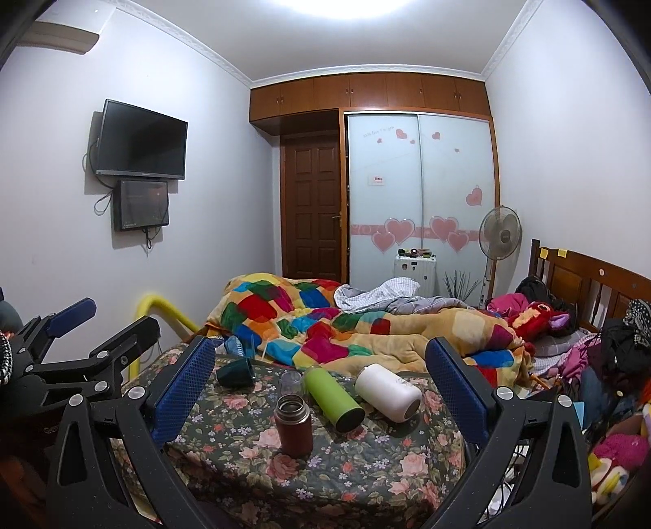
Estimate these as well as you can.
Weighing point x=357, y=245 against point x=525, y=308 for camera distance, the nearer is point x=525, y=308.
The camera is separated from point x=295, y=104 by 7.3 feet.
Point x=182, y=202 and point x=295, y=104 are 5.2 feet apart.
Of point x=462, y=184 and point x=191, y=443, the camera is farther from point x=462, y=184.
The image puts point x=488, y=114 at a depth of 5.7 feet.
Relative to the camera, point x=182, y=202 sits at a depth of 5.4 feet.
